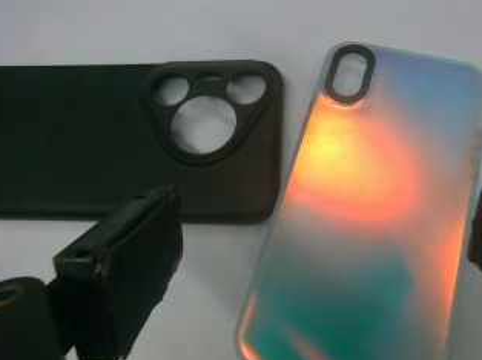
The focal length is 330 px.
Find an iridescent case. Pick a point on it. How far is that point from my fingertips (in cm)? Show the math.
Where the fingertips would meet: pixel (317, 202), depth: about 11.2 cm
Iridescent case: pixel (349, 302), depth: about 12.7 cm
Forward = object depth - fingertip depth = 12.7 - 11.2 = 1.5 cm
Right of the fingertips: about 1.3 cm
Down from the fingertips: about 3.9 cm
Total distance = sqrt(forward^2 + right^2 + down^2) = sqrt(1.5^2 + 1.3^2 + 3.9^2) = 4.4 cm
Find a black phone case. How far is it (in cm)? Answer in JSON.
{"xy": [71, 146], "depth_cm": 14.7}
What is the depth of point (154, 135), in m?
0.146
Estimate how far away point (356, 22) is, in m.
0.172
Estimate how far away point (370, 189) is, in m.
0.138
